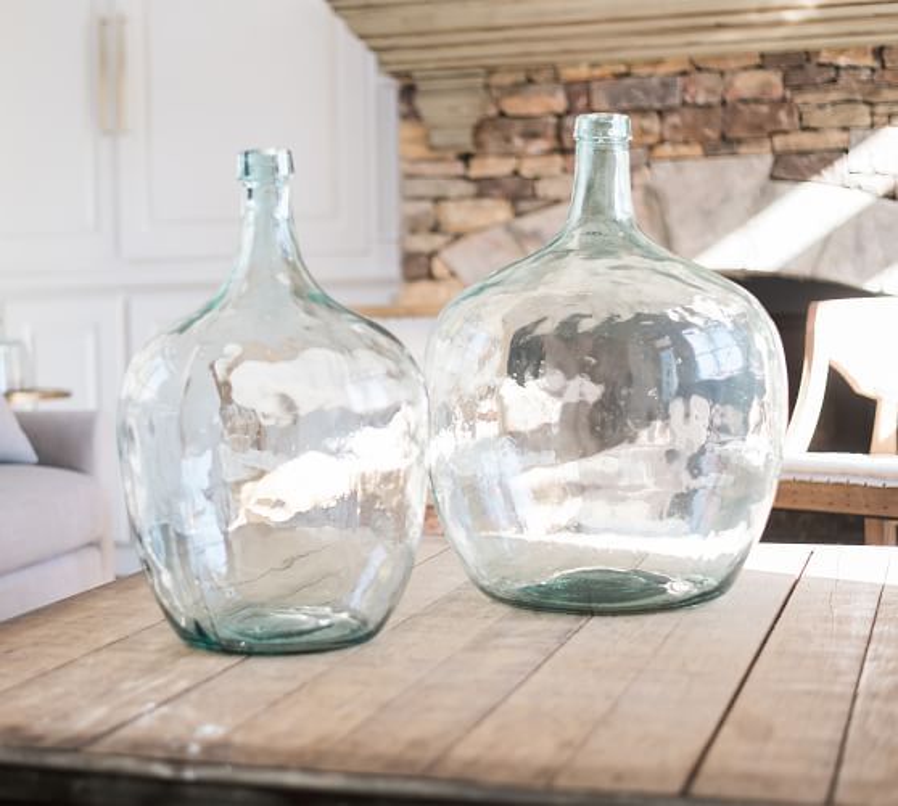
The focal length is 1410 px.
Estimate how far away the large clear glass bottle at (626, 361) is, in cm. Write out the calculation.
Endpoints: (605, 113), (605, 612)
Actual size ≈ 35.0 cm
Size in the image = 612 − 113 = 499 px
Depth = focal length × actual size / size in the image = 1410 × 35.0 / 499 = 98.9 cm
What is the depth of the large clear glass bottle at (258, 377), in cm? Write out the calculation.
Endpoints: (274, 148), (271, 652)
Actual size ≈ 31.3 cm
Size in the image = √((274 − 271)² + (652 − 148)²) = 504 px
Depth = focal length × actual size / size in the image = 1410 × 31.3 / 504 = 87.6 cm
